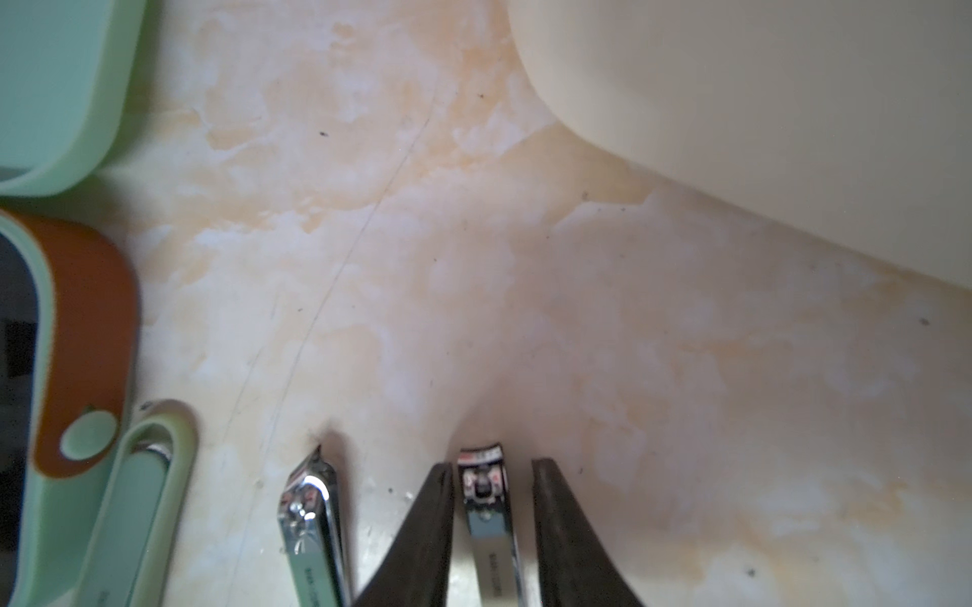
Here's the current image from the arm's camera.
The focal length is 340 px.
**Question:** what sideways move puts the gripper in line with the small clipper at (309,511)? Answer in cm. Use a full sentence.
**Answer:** Measured left/right from the fingertips, the small clipper at (309,511) sits 5.0 centimeters to the left.

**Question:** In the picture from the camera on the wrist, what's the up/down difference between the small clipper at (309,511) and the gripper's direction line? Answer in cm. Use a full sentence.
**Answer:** In the gripper frame, the vertical correction needed to align with the small clipper at (309,511) is 0.4 centimeters down.

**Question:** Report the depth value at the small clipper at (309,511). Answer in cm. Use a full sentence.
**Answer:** The small clipper at (309,511) lies at roughly 9.5 centimeters from the camera.

